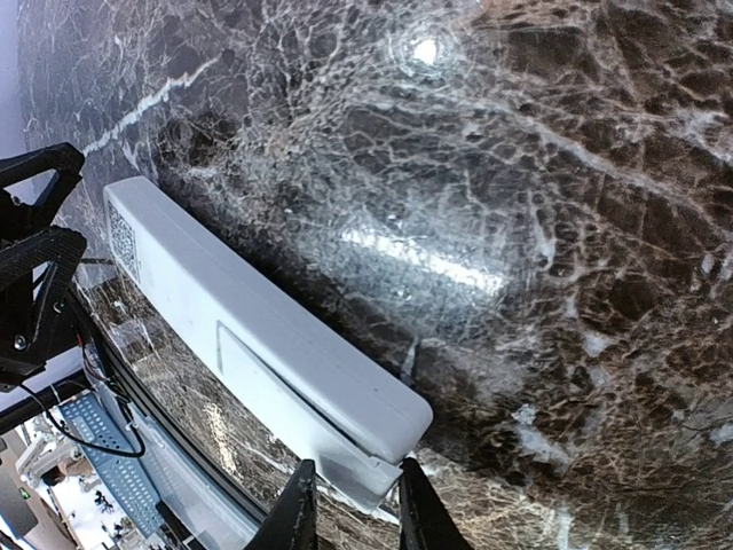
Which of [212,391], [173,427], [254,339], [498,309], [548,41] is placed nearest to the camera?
[548,41]

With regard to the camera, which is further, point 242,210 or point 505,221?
point 242,210

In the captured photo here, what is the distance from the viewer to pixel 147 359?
9.94 inches

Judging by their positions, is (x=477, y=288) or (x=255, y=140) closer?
(x=477, y=288)

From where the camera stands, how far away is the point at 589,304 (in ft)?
0.204

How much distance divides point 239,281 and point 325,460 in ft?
0.179

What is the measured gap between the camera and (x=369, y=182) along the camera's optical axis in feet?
0.272

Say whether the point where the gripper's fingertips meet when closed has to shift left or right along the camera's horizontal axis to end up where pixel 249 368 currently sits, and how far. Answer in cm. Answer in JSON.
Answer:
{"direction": "left", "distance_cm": 2.9}

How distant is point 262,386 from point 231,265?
0.037m

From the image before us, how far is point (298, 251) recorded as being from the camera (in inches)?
4.14

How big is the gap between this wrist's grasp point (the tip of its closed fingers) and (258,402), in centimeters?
3.4

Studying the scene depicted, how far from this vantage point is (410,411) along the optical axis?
8.7 centimetres

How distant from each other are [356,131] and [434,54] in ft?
0.079

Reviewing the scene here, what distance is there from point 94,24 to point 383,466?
238 mm

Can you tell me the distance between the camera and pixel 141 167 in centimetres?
15.1

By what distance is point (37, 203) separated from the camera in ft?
0.525

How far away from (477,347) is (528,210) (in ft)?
0.105

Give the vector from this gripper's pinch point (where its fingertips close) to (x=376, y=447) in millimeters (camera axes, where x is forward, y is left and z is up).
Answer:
(-14, -4, 15)

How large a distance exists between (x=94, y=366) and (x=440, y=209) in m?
0.503

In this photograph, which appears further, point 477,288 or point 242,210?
point 242,210

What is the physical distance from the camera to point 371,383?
91mm

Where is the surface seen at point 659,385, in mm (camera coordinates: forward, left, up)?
(57, -58, -21)

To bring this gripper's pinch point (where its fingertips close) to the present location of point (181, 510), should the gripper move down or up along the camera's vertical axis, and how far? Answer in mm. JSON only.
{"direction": "down", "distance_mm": 322}

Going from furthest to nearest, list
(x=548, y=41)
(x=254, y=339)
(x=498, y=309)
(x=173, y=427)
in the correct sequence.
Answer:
(x=173, y=427) → (x=254, y=339) → (x=498, y=309) → (x=548, y=41)

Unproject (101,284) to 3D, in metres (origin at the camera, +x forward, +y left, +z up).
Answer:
(0.273, 0.207, -0.007)

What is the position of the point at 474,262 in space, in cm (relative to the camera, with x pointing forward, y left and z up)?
(7.4, -2.3, 0.3)

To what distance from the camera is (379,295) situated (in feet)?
0.304
